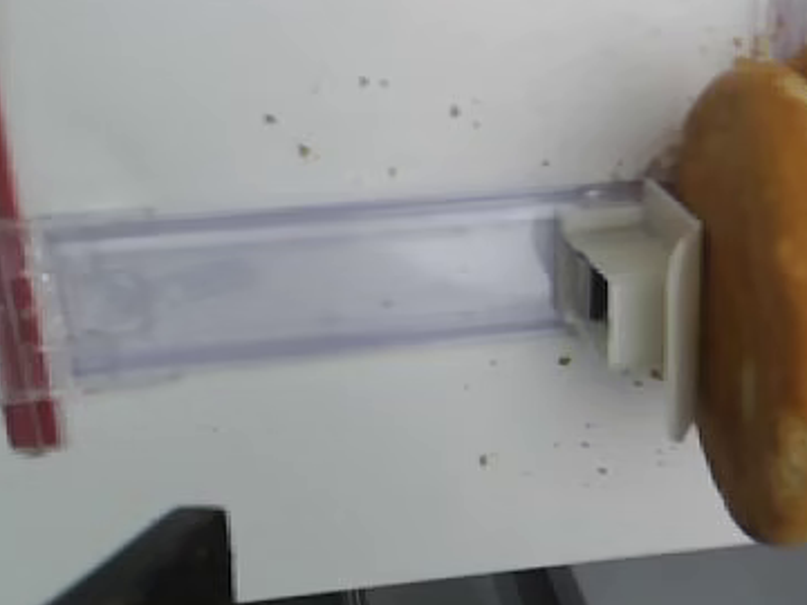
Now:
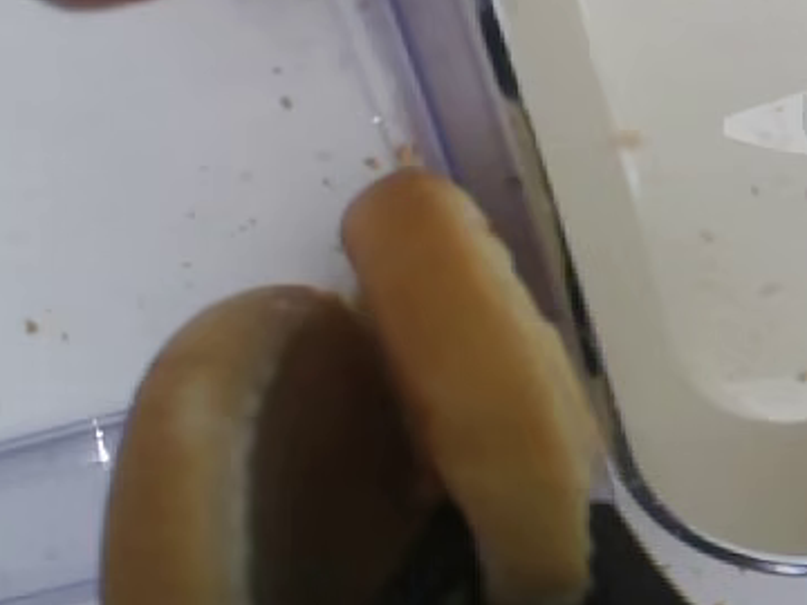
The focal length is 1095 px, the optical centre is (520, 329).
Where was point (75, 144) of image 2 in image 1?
out of view
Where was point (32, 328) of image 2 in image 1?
[455, 112]
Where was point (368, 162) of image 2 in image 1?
[735, 41]
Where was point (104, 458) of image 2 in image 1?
[459, 229]
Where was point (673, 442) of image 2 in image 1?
out of view
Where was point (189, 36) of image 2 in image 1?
out of view
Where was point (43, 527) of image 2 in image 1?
[385, 280]
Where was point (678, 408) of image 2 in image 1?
out of view
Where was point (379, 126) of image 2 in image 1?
[753, 17]
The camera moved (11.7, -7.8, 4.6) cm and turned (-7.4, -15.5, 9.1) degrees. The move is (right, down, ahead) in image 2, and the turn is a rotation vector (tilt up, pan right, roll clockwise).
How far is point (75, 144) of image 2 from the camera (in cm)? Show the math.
In image 1: out of view, so can't triangulate
Depth ~ 16.2 cm
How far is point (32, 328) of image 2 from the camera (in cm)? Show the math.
In image 1: (455, 112)
Lens distortion: small
Corrected for the turn = (455, 112) rotated by (7.4, 15.5, -9.1) degrees = (709, -55)
Shift in x = 709 - 32 = 677 px
Pixels from centre = 709 - 520 = 189 px
Depth = (focal length * move right - pixels from centre * move ahead) / shift = (1095 * 11.7 - 189 * 4.6) / 677 = (12811.5 - 869.4) / 677 = 11942.1 / 677 = 17.6 cm
